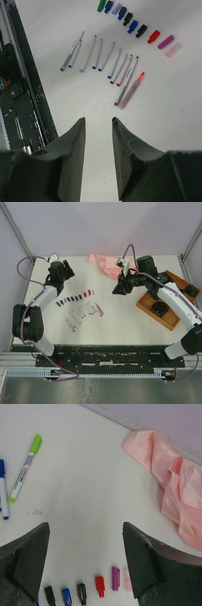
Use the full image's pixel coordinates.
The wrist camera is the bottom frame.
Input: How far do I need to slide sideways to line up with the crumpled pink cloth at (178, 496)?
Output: My estimate is 20.5 centimeters to the right.
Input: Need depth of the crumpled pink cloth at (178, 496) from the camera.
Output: About 36.3 centimeters from the camera.
